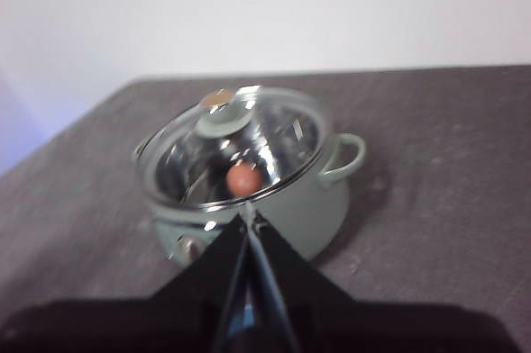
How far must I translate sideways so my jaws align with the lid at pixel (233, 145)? Roughly 2.1 cm left.
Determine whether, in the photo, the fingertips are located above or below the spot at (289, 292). The fingertips appear above the spot at (289, 292) in the photo.
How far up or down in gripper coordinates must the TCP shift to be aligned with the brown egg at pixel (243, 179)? The TCP, moving up or down in the tool frame to center on the brown egg at pixel (243, 179), needs to go 14.9 cm down.
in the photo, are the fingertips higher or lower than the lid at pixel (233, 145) In the photo, the fingertips appear lower than the lid at pixel (233, 145).
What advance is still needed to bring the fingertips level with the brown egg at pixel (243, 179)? About 33.3 cm, forward only.
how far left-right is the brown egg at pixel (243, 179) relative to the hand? For the brown egg at pixel (243, 179): 0.6 cm left.
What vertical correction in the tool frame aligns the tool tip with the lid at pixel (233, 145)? The TCP, moving up or down in the gripper's own frame to center on the lid at pixel (233, 145), needs to go 13.3 cm down.
